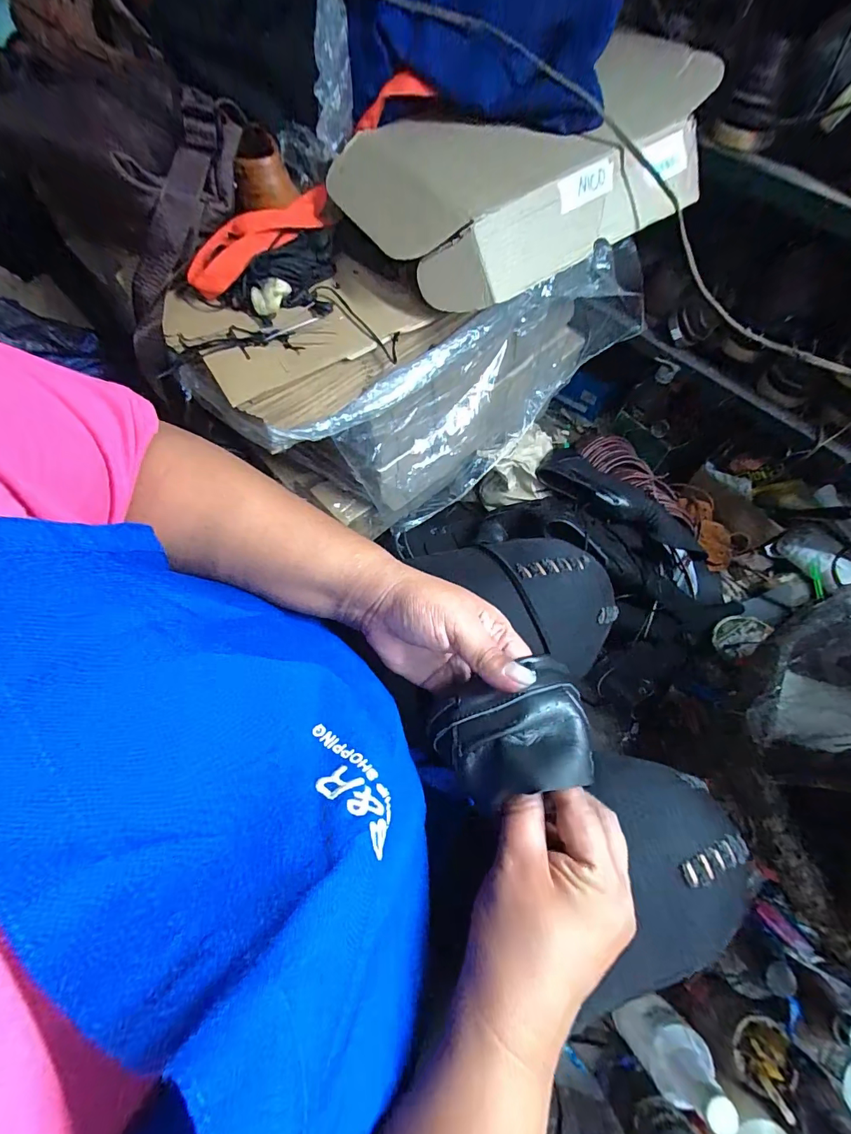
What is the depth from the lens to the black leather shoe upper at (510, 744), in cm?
25.7
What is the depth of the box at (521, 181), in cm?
44.6
